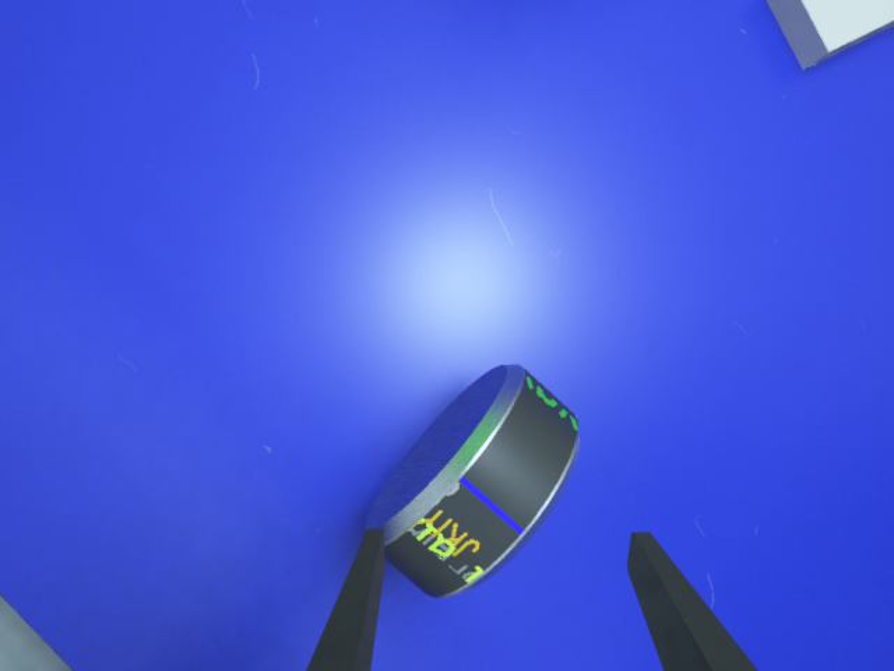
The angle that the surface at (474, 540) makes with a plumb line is 68 degrees.
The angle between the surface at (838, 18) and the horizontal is 0 degrees.
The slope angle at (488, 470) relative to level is 5 degrees.
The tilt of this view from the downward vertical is 11 degrees.
